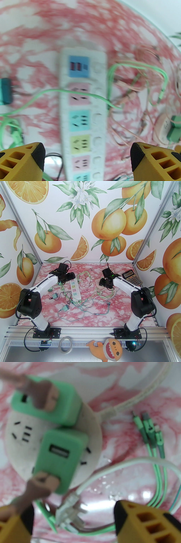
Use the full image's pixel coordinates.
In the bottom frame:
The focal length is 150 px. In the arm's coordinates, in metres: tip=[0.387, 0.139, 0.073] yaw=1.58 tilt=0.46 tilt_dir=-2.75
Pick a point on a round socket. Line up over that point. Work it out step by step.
Round socket: pixel (17, 448)
Where the gripper would land: (87, 479)
Offset right in the image ≈ -0.069 m
Offset up in the image ≈ 0.037 m
Image right, in the arm's axes = (cos(yaw), sin(yaw)) = (cos(1.58), sin(1.58)) = (-0.009, 1.000)
Image up, in the arm's axes = (-sin(yaw), cos(yaw)) = (-1.000, -0.009)
Move = offset right · image right + offset up · image up = -0.069 · (-0.009, 1.000) + 0.037 · (-1.000, -0.009) = (-0.036, -0.069) m
Target = tip + move = (0.387, 0.139) + (-0.036, -0.069) = (0.351, 0.070) m
Distance to move = √((-0.036)² + (-0.069)²) = 0.078 m
Already lined up (within 0.02 m)? 0.078 ≥ 0.02, so no
